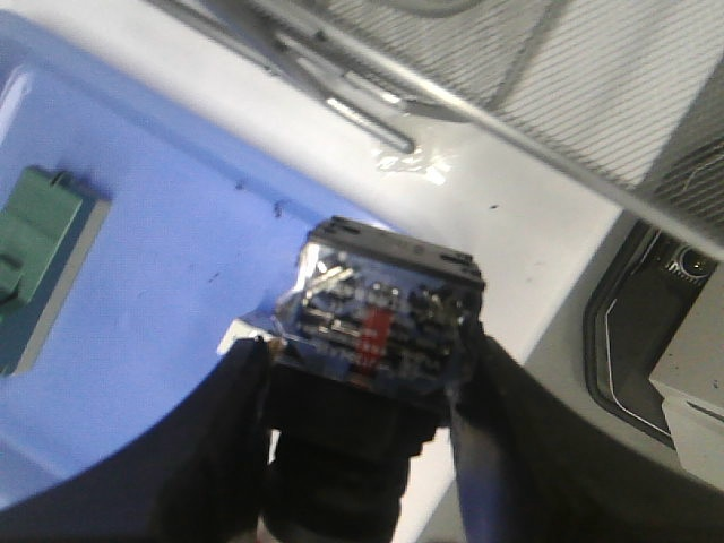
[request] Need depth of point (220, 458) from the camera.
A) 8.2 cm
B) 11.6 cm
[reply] A
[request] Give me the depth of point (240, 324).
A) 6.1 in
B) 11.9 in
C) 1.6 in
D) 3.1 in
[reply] B
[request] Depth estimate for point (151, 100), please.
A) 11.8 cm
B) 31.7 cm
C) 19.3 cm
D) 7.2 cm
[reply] B
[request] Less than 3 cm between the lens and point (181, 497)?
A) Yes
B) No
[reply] B
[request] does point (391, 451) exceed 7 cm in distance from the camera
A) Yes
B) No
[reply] A
